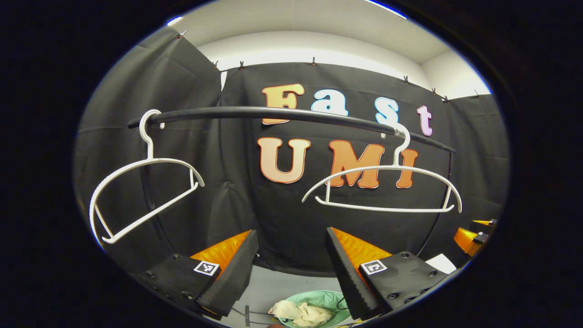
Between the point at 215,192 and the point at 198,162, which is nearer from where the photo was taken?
the point at 198,162

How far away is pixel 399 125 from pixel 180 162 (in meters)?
0.471

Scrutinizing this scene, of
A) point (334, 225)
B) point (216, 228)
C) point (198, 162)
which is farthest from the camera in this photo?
point (334, 225)

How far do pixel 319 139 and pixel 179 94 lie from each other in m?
0.875

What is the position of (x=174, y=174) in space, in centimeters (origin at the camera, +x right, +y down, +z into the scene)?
(-56.5, 4.6, 54.2)

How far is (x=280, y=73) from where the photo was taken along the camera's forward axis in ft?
2.951

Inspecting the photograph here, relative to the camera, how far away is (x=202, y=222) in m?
0.724

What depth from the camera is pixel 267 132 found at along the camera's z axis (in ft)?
3.051

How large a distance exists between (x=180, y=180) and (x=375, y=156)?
1.158 metres

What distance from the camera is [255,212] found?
1.071m

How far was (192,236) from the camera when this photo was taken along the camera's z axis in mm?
613

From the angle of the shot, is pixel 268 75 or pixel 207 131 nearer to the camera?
pixel 207 131

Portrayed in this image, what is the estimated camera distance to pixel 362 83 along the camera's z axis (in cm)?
81.9

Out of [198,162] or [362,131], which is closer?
[198,162]

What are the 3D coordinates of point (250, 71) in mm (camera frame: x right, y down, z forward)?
(-330, -869, 914)

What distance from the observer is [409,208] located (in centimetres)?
85.5

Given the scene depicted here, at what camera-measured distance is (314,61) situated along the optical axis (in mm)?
859

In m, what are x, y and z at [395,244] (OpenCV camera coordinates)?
(0.961, 0.829, 0.892)

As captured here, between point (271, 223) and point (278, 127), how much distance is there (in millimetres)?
804

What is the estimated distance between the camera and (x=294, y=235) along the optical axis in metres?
1.016

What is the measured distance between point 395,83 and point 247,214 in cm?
172.2

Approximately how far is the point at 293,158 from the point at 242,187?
45.8cm

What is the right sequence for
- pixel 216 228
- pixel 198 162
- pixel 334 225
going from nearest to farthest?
pixel 198 162, pixel 216 228, pixel 334 225
